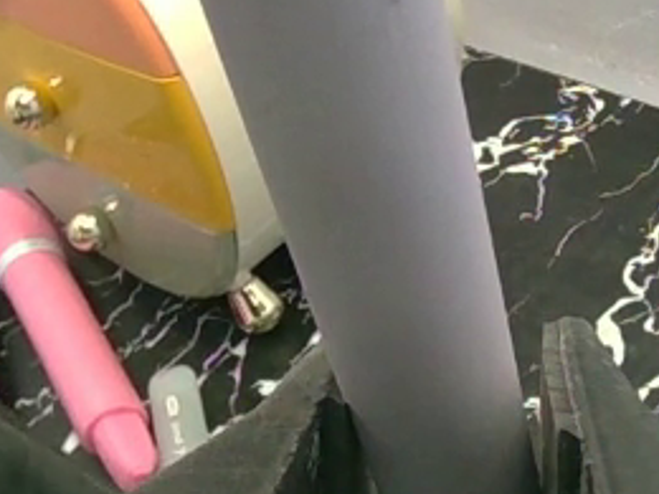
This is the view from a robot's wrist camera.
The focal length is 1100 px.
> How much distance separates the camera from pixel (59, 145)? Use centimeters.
56.1 centimeters
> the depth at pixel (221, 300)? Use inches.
24.0 inches
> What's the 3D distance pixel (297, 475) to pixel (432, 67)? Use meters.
0.036 meters
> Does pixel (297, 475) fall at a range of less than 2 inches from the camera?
no
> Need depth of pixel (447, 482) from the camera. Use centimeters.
11.1 centimeters
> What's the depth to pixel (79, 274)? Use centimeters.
65.7 centimeters
